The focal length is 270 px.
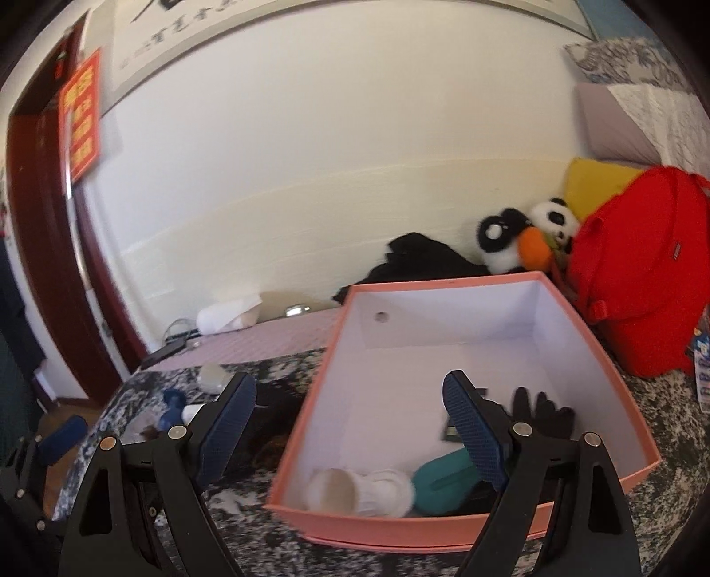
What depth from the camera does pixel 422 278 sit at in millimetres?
610

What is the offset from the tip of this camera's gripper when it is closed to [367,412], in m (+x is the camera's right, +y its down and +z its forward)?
(0.024, 0.115, 0.223)

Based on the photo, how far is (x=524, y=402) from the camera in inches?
9.78

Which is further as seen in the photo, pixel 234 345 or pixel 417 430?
pixel 234 345

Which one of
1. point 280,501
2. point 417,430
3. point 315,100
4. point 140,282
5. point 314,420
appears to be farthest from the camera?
point 140,282

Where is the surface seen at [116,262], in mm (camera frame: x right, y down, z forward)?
(-785, -131, 665)

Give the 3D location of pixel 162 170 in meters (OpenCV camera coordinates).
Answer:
(-0.507, -0.358, 0.550)

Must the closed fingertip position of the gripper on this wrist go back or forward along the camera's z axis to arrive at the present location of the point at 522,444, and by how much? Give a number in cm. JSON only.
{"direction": "back", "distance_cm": 7.2}

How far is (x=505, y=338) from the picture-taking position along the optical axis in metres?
0.388

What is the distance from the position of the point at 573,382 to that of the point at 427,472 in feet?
0.680

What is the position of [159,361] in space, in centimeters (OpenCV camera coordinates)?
(-51.1, 16.1, 59.4)

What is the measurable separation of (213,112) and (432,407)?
2.538 feet

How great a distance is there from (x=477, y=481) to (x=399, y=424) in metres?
0.138

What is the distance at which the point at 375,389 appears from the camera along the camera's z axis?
386 mm

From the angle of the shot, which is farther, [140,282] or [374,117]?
[140,282]

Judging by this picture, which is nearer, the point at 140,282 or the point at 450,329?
the point at 450,329

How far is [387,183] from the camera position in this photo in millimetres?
586

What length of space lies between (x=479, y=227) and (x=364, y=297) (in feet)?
1.096

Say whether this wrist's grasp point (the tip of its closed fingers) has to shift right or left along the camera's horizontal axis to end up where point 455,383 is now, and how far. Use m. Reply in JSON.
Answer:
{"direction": "right", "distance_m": 0.039}

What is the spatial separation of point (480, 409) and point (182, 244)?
2.576ft

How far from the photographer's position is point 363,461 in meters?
0.283

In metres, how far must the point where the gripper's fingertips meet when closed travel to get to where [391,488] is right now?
0.177

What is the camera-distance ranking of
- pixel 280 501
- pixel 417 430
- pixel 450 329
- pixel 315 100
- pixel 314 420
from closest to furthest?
pixel 280 501
pixel 314 420
pixel 417 430
pixel 450 329
pixel 315 100

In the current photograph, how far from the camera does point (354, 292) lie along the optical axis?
16.01 inches

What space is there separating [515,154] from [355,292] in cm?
57.3

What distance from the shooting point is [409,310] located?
40.2 cm

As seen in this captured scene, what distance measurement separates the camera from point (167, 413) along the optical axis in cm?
35.6
